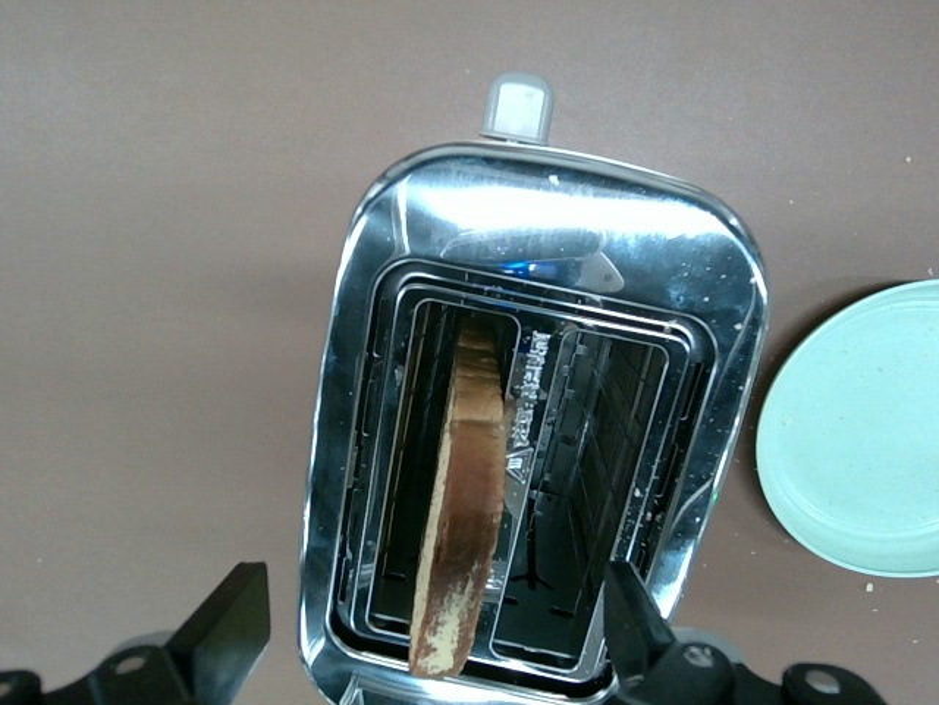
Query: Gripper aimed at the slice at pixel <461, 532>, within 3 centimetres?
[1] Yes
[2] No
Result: [1] Yes
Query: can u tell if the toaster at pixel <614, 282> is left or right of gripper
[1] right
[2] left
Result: [1] right
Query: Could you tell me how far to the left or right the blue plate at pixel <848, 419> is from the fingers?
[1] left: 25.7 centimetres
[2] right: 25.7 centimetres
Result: [2] right: 25.7 centimetres
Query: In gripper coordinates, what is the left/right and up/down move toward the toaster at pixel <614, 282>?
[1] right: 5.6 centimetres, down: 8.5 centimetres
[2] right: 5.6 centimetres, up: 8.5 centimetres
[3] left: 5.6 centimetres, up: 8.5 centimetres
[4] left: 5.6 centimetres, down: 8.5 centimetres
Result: [2] right: 5.6 centimetres, up: 8.5 centimetres
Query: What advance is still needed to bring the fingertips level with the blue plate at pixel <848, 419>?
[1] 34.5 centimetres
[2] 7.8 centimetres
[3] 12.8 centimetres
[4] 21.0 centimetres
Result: [4] 21.0 centimetres
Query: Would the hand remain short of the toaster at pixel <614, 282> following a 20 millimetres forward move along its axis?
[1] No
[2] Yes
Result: [2] Yes
